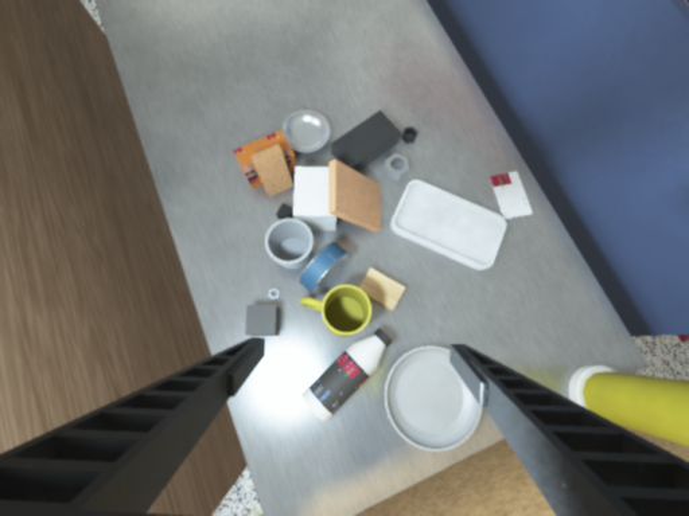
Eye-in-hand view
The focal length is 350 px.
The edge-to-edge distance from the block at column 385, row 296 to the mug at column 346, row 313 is 11 mm.
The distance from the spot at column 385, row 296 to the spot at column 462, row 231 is 183 mm.
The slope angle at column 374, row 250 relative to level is 0°.
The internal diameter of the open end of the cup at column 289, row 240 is 63 mm.
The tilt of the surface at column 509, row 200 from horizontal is 0°.
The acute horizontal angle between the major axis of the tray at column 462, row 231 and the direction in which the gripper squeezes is 23°.
